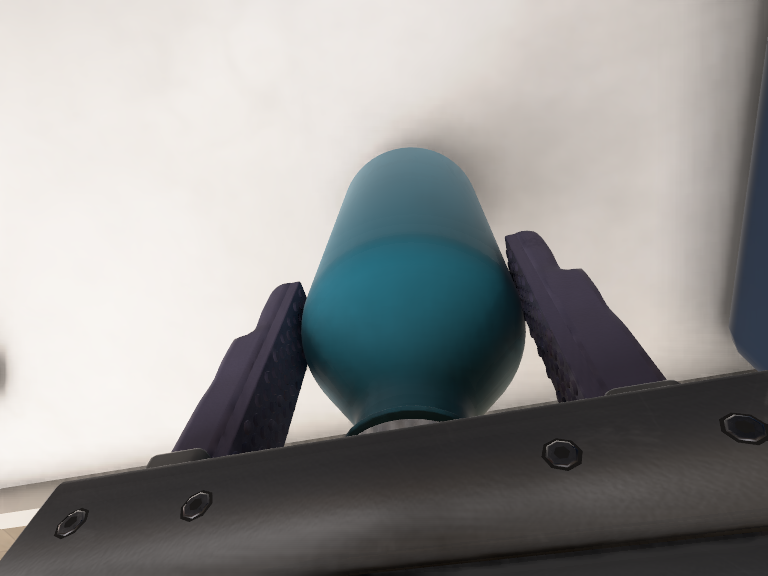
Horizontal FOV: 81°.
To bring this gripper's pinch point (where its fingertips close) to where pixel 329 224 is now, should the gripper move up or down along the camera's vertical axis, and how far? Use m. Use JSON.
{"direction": "up", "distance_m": 0.039}

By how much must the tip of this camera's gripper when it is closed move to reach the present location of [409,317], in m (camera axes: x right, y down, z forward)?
(-0.001, 0.009, -0.042)

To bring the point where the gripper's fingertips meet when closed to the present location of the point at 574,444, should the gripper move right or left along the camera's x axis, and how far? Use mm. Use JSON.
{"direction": "right", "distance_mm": 17}

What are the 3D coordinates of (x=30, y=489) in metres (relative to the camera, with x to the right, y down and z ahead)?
(-0.331, 0.189, 0.419)

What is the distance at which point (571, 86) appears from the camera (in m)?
0.240

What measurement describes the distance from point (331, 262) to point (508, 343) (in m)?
0.055

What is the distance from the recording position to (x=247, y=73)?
0.242 metres

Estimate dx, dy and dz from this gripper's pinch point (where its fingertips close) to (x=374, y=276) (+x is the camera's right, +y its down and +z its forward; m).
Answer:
(-0.010, -0.002, -0.035)

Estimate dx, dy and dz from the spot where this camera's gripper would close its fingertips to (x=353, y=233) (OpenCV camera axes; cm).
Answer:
(-1.7, -1.5, -1.4)

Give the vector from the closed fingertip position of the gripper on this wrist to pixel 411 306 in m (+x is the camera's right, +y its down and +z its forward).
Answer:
(0.000, 0.006, -0.041)

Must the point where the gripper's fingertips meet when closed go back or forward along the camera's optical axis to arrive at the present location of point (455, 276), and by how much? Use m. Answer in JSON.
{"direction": "back", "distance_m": 0.036}

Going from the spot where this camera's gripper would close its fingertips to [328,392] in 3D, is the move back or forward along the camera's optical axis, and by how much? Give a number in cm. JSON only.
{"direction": "back", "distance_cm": 2.4}

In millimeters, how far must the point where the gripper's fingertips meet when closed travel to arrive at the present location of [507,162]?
145

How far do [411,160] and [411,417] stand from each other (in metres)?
0.133

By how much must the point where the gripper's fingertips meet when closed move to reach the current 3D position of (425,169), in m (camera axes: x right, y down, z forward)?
(0.010, -0.047, 0.031)

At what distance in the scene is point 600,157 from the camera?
10.13 inches

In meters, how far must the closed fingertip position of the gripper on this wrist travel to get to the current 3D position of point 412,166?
0.060

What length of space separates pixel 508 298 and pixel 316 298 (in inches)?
2.11

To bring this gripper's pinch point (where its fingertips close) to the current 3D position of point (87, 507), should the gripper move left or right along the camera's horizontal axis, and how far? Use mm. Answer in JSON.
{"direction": "left", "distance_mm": 53}

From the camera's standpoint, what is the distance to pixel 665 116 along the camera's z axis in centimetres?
24.5
